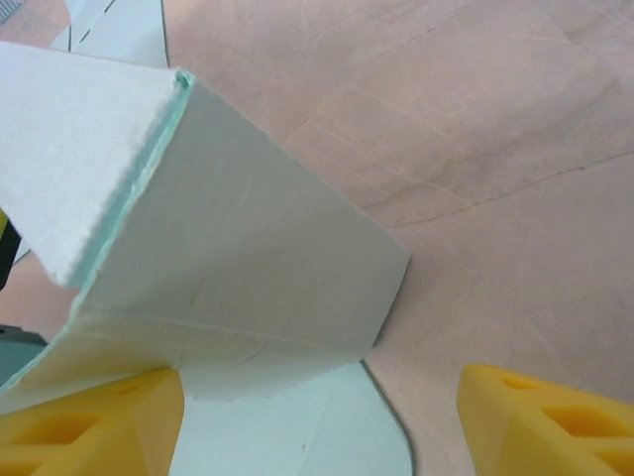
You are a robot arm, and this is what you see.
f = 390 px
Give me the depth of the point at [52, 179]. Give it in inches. 2.8 in
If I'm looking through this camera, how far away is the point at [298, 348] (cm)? 11.0 cm
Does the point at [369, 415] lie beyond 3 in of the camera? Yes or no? yes
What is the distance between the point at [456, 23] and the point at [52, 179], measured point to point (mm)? 145 mm
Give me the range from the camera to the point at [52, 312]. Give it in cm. 29.6 cm
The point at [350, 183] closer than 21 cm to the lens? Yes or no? yes
